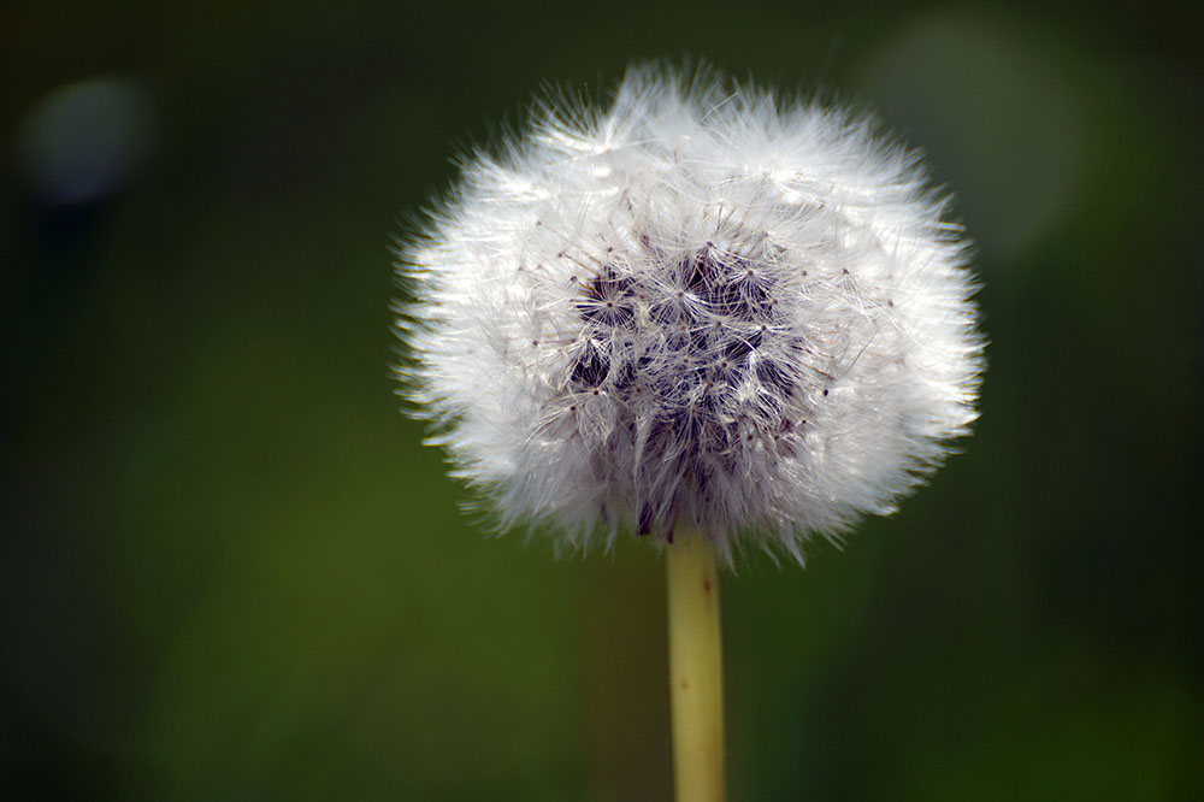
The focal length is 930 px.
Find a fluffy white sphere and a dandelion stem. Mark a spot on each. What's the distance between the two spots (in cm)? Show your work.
Fluffy white sphere: at (691, 319), depth ≈ 6.4 cm
Dandelion stem: at (696, 668), depth ≈ 6.6 cm
Offset across the image ≈ 2.4 cm
Depth offset = 6.6 − 6.4 = 0.2 cm
Straight-line distance = √(offset across the image² + depth offset²) = √(2.4² + 0.2²) = 2.4 cm
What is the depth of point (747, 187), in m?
0.068
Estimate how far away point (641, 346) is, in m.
0.064
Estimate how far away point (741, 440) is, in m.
0.064
